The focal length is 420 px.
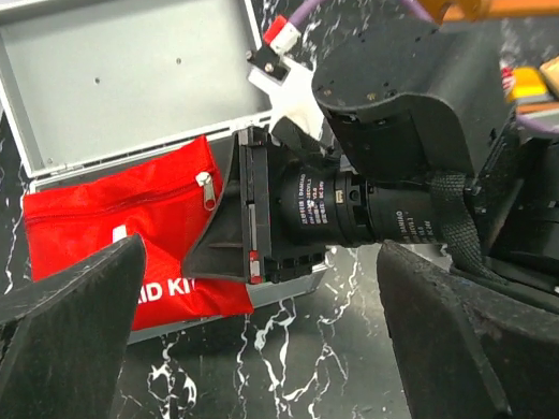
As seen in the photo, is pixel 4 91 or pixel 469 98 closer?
pixel 469 98

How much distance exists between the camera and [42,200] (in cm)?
33.9

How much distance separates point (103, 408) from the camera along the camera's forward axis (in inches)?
4.50

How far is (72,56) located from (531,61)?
0.594m

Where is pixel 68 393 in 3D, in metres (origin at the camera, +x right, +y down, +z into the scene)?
(-0.048, 0.041, 0.093)

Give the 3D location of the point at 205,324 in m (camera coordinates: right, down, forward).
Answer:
(-0.082, 0.127, 0.465)

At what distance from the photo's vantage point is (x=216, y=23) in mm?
428

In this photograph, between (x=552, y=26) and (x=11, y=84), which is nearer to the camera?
(x=11, y=84)

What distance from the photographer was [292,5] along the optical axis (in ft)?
2.069

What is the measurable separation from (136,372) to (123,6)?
380mm

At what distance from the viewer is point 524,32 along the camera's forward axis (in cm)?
60.9

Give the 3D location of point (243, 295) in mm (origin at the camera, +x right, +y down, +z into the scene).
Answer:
(-27, 63, 308)

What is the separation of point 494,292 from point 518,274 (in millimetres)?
86

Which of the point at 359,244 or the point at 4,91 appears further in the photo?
the point at 4,91

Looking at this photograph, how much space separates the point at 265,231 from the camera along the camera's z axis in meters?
0.248

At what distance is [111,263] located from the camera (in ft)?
0.387

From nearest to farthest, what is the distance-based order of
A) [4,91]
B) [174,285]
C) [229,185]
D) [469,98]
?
[469,98]
[229,185]
[174,285]
[4,91]

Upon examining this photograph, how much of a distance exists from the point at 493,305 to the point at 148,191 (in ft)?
0.889

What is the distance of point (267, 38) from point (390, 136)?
0.456 ft

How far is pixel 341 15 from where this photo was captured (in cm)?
62.3

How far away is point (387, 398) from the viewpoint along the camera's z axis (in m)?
0.442

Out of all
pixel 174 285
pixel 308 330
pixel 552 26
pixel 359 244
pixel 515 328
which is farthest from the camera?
pixel 552 26
